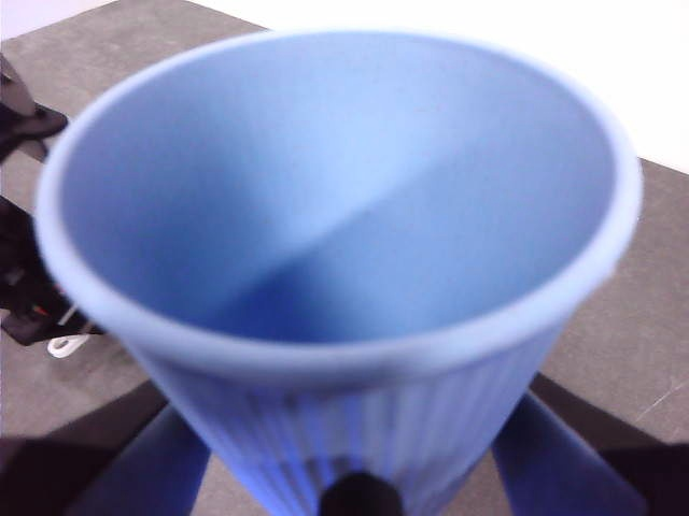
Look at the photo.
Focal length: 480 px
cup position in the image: (x=345, y=247)
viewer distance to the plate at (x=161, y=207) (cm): plate not visible
